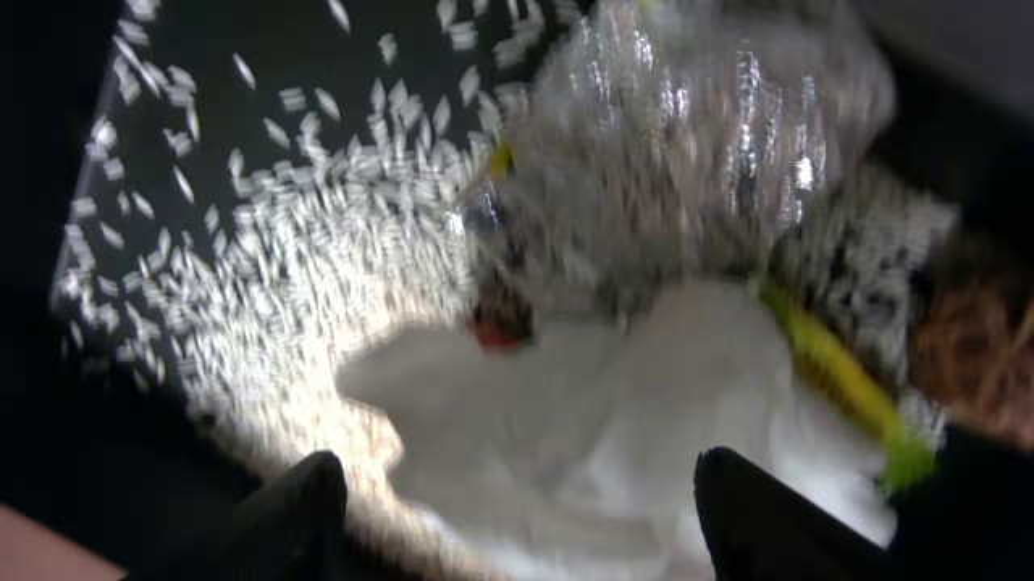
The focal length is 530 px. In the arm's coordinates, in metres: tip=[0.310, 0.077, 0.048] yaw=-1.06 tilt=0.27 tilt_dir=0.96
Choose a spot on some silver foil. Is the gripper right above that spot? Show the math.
Silver foil: pixel (705, 115)
Where the gripper would land: (540, 371)
Gap right in the image: about 0.038 m
Gap up in the image: about 0.068 m
Image right, in the arm's axes = (cos(yaw), sin(yaw)) = (cos(-1.06), sin(-1.06)) = (0.489, -0.872)
Image up, in the arm's axes = (-sin(yaw), cos(yaw)) = (0.872, 0.489)
Move = gap right * image right + gap up * image up = 0.038 * (0.489, -0.872) + 0.068 * (0.872, 0.489) = (0.078, 0.000) m
Goal = tip + move = (0.310, 0.077) + (0.078, 0.000) = (0.388, 0.077) m
Length of the move = sqrt(0.078^2 + 0.000^2) = 0.078 m
Lined up (within 0.02 m)? 0.078 >= 0.02, so no
